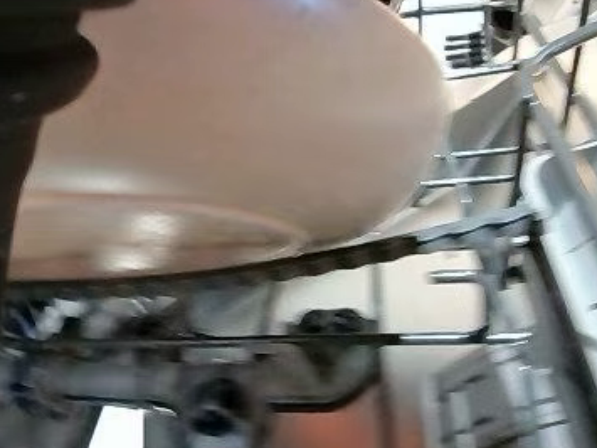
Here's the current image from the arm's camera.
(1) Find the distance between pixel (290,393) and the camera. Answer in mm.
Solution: 189
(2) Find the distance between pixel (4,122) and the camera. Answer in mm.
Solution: 60
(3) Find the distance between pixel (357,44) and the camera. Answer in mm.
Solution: 86
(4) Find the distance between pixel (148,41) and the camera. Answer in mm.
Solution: 74
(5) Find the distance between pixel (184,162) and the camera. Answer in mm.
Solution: 85
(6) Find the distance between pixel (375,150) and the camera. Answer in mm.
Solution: 108
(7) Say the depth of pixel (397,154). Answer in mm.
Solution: 112
